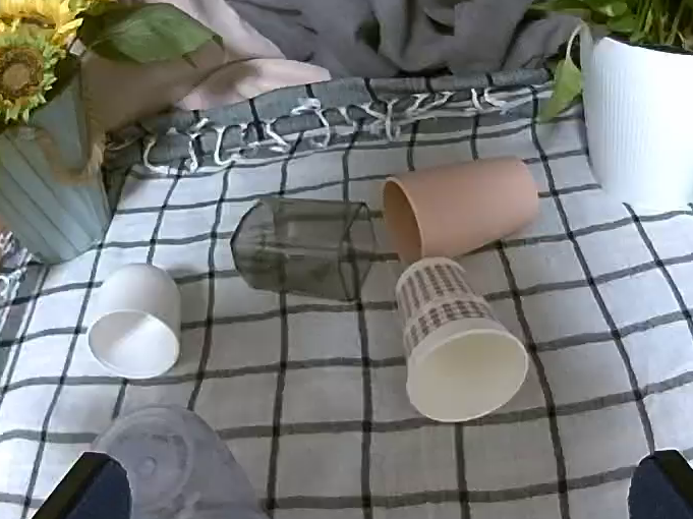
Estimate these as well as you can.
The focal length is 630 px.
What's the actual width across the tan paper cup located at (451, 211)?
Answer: 6.6 centimeters
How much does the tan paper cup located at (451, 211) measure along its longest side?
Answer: 12.1 centimeters
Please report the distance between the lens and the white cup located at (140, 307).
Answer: 40.3 centimeters
